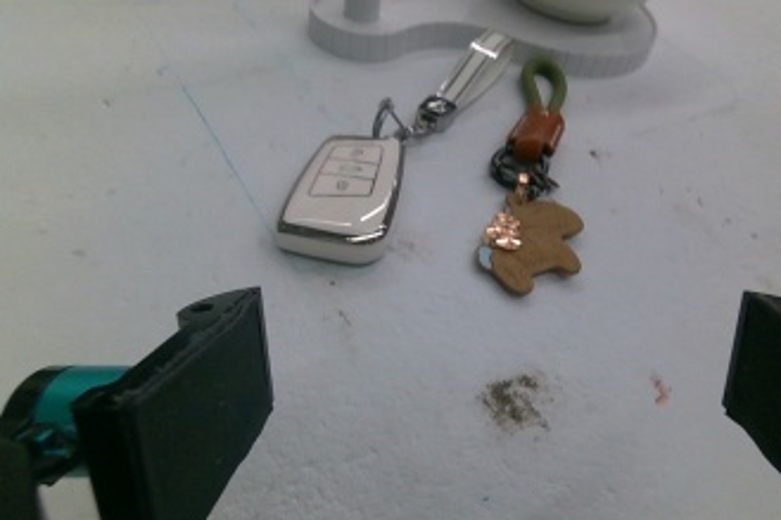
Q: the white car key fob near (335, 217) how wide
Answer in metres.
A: Approximately 0.038 m.
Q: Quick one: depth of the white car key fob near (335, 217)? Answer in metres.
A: Approximately 0.184 m.
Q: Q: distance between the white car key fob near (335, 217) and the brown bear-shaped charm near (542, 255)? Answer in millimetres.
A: Approximately 83 mm.
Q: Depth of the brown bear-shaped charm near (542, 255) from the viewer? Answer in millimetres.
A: Approximately 208 mm.
